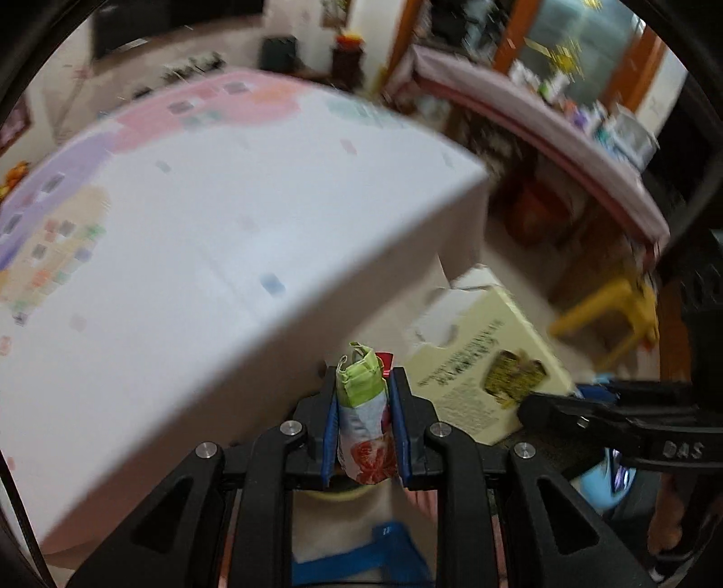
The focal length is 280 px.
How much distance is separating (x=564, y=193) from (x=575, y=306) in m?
0.652

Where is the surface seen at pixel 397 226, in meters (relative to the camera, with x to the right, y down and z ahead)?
(0.028, -0.059, 0.201)

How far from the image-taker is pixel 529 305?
1079 mm

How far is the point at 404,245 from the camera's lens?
209 millimetres

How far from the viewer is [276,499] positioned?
46 mm

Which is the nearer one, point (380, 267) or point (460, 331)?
point (460, 331)

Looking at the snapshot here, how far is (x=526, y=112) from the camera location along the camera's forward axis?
62.5 centimetres

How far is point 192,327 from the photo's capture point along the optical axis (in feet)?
0.438

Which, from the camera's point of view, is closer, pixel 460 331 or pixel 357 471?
pixel 357 471

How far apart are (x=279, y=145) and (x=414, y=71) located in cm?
96.3

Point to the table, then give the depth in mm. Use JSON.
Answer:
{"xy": [225, 253], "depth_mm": 161}

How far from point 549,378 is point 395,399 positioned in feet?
0.279

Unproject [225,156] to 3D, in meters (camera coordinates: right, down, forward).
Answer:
(-0.131, -0.144, 0.218)

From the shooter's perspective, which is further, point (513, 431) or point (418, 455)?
point (513, 431)

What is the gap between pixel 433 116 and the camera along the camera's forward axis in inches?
84.42

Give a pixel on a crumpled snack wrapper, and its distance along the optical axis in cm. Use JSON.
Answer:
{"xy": [363, 421], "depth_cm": 9.0}

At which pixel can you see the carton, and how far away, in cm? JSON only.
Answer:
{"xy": [488, 376], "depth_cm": 13.9}

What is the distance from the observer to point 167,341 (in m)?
0.126

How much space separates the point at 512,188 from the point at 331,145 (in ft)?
4.583

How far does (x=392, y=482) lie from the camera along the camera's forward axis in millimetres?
655
